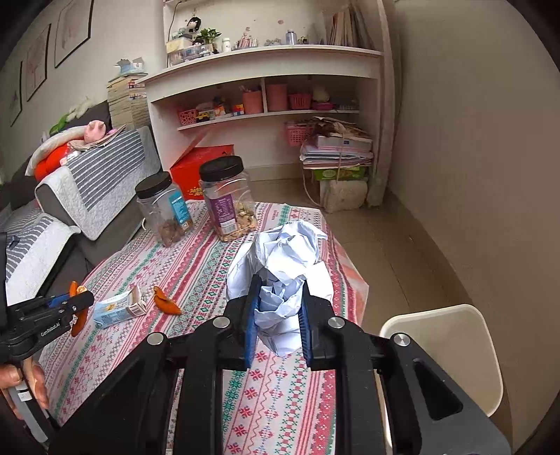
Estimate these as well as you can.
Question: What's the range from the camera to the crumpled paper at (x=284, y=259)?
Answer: 9.4 cm.

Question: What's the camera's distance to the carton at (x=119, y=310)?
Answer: 28.3 cm.

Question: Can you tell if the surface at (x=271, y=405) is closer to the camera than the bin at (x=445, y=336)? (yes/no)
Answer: Yes.

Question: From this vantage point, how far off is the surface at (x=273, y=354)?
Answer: 26.5 cm.

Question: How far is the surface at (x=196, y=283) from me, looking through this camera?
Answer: 38.2 cm.

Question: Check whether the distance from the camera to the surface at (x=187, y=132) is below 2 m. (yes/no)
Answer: Yes.

